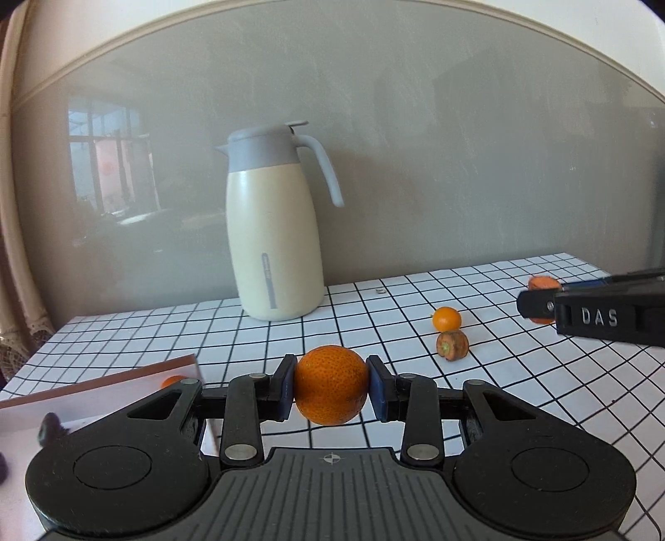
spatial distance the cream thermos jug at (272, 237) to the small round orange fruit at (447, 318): 9.8 inches
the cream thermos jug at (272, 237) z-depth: 16.0 inches
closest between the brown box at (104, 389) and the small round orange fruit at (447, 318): the brown box
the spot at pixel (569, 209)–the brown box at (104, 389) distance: 36.8 inches
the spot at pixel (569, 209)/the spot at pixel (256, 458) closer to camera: the spot at pixel (256, 458)
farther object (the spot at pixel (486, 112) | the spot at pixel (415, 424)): the spot at pixel (486, 112)
